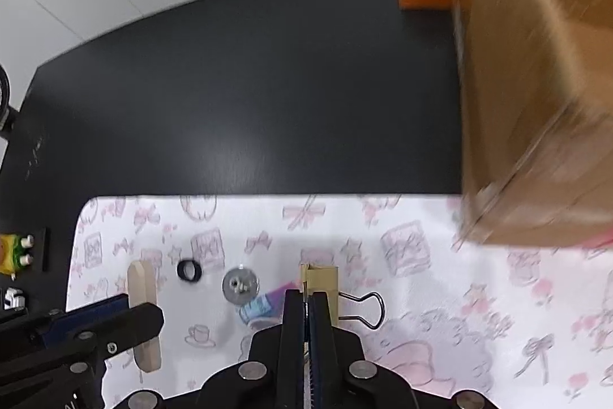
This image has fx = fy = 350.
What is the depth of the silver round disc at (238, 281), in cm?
32.2
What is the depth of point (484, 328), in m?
0.229
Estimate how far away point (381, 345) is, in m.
0.255
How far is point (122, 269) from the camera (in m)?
0.356
